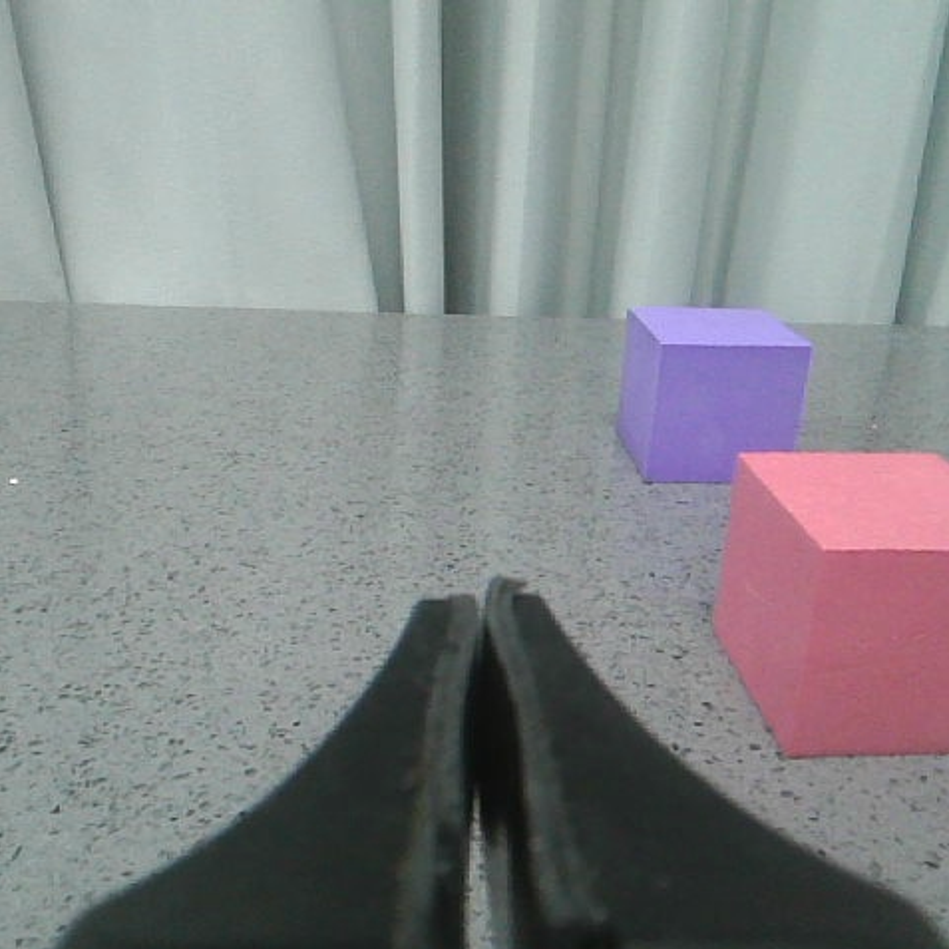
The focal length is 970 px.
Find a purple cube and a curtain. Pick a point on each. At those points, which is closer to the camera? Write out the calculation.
Purple cube: pixel (717, 390), depth ≈ 38.9 cm
Curtain: pixel (237, 150), depth ≈ 61.0 cm
Compare the depths: 38.9 < 61.0
Answer: purple cube
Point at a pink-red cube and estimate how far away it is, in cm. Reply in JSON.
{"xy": [886, 597], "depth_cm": 23.2}
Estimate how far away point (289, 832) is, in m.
0.068
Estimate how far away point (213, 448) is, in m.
0.420
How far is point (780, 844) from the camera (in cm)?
6.7
